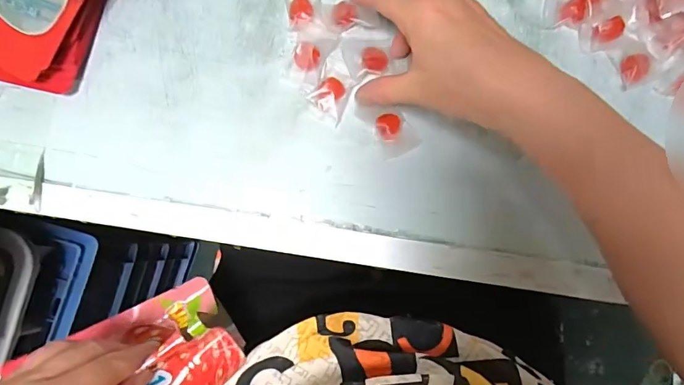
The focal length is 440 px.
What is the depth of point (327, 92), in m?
0.343
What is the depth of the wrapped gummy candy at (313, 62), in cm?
34.8
